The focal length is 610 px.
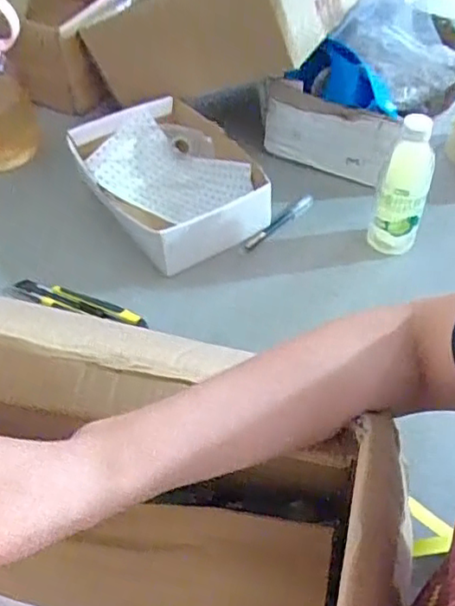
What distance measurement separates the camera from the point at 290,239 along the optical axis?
2.575 feet

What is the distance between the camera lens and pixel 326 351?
0.366 metres

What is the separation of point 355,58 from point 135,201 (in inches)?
13.50

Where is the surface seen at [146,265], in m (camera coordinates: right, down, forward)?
(-0.095, -0.042, 0.756)

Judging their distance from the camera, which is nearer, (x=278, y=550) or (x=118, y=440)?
(x=118, y=440)

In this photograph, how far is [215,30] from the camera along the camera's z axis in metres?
0.964

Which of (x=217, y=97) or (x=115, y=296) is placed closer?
(x=115, y=296)

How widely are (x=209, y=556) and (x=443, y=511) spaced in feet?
1.190

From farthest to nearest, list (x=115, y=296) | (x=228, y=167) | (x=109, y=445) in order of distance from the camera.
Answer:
(x=228, y=167)
(x=115, y=296)
(x=109, y=445)

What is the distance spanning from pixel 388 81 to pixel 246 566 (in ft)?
2.326

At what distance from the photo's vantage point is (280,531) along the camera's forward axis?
42.1 centimetres

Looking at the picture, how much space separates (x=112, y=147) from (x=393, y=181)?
390 millimetres

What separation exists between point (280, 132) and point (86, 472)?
2.171 ft

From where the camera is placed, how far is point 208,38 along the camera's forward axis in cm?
99.8

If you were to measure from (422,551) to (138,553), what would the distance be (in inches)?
9.63

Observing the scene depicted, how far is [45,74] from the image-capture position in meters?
0.937

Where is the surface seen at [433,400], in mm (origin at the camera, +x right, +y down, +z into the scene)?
(137, 65, 387)

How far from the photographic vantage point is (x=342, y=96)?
0.883 meters

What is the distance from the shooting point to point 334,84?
872 millimetres

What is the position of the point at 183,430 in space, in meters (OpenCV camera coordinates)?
(-0.024, 0.070, 0.330)

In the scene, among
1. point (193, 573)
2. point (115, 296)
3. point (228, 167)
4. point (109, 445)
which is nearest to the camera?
point (109, 445)

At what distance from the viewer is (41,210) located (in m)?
0.929

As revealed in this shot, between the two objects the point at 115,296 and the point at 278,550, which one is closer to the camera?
the point at 278,550
